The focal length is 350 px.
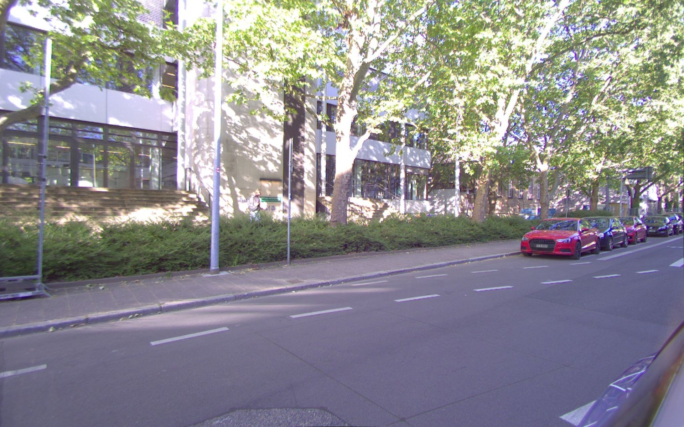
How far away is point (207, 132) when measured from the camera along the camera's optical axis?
1649cm

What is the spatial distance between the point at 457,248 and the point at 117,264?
437 inches

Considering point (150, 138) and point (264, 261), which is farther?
point (150, 138)

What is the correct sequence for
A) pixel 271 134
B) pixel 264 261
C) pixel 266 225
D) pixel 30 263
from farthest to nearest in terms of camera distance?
pixel 271 134, pixel 266 225, pixel 264 261, pixel 30 263

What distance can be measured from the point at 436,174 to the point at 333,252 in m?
36.7

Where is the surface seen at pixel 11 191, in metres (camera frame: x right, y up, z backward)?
(-10.98, 0.57, -11.91)

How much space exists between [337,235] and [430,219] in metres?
6.34

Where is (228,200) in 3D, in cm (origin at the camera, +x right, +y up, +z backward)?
(-514, 40, -1670)

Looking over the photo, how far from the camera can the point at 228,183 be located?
1669cm

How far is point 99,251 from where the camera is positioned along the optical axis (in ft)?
22.9

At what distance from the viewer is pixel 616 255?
12.8m

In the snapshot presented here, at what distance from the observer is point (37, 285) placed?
5.88 m

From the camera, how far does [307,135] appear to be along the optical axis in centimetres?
1955

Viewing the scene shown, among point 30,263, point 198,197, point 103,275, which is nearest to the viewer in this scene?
point 30,263

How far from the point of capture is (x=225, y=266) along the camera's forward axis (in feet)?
27.4

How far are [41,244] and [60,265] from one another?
712 millimetres

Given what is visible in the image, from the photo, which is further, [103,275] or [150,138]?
[150,138]

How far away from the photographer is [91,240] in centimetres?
718

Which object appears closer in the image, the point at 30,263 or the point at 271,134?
the point at 30,263

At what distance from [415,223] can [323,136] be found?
29.6ft

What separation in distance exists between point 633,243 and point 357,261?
621 inches

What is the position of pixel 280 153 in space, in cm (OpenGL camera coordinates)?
(-299, 279, -1843)

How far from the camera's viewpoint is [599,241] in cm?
1356
